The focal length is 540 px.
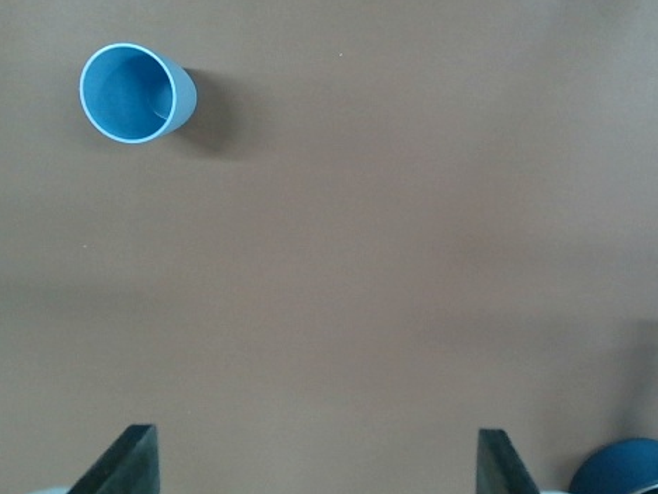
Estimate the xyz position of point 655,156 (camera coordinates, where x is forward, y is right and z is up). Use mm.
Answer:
(538, 337, 93)

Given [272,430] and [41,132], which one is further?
[272,430]

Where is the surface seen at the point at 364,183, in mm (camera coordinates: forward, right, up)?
(562, 37, 66)

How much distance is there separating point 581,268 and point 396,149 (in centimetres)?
24.0

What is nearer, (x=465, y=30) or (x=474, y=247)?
(x=465, y=30)

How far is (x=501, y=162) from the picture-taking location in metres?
0.548

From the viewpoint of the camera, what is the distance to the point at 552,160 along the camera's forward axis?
1.788ft

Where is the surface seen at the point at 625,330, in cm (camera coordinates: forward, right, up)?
(58.8, 33.1, -9.4)

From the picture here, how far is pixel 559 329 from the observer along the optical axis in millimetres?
592

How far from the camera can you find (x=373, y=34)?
523 mm

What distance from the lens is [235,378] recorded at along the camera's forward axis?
0.627m

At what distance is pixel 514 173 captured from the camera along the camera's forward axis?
0.550 metres

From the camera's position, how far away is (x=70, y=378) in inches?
25.11

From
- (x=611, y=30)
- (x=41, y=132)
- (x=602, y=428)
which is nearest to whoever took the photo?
(x=611, y=30)

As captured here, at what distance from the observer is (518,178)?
55.2 cm

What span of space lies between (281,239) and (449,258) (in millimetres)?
181

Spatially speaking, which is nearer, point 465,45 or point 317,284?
point 465,45

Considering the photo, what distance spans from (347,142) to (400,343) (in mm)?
229

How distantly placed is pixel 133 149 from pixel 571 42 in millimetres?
451

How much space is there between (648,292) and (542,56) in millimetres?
282

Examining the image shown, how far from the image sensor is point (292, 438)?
0.644 meters

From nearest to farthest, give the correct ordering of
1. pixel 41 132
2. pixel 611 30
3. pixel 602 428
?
1. pixel 611 30
2. pixel 41 132
3. pixel 602 428

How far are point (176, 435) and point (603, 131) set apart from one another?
0.584m
